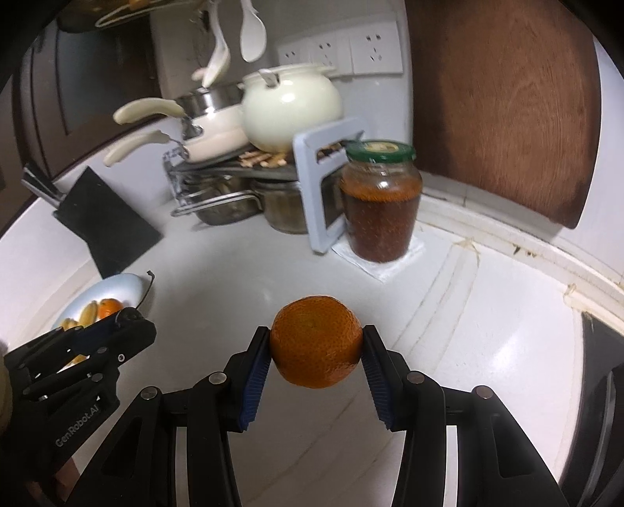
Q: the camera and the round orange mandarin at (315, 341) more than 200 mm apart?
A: No.
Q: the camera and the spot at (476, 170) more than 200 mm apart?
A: Yes.
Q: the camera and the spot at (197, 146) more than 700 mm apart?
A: No.
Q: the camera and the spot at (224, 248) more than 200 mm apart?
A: Yes.
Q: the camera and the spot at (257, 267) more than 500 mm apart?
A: No.
